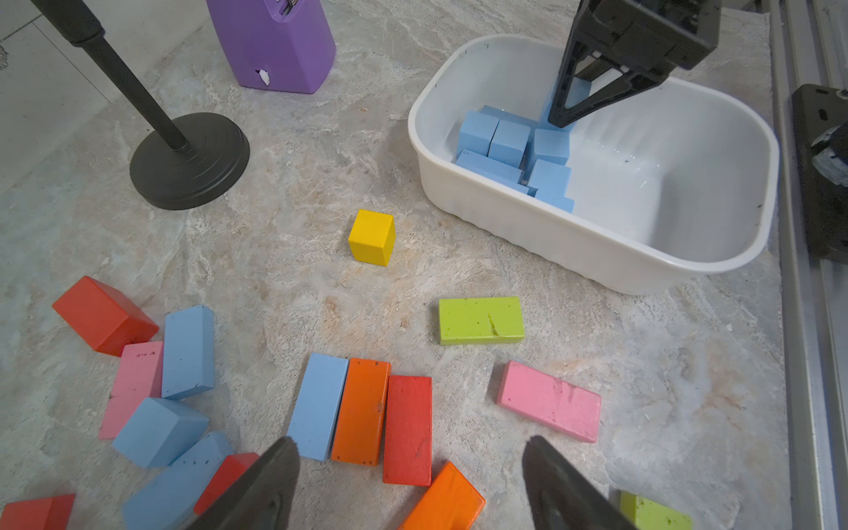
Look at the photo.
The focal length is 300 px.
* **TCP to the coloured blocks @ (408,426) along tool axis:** 63 millimetres
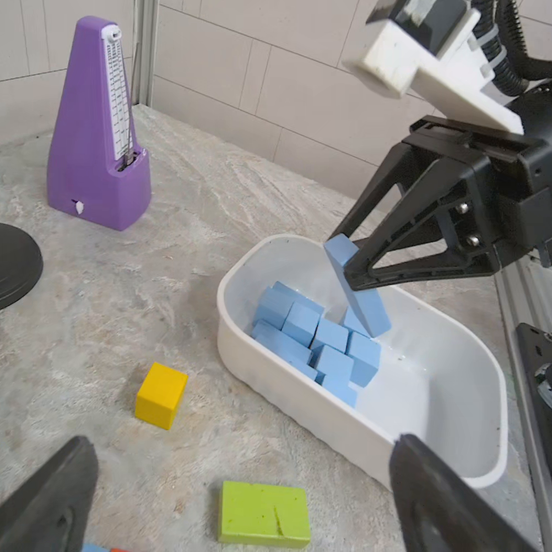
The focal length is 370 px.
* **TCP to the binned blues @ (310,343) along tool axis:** 201 millimetres
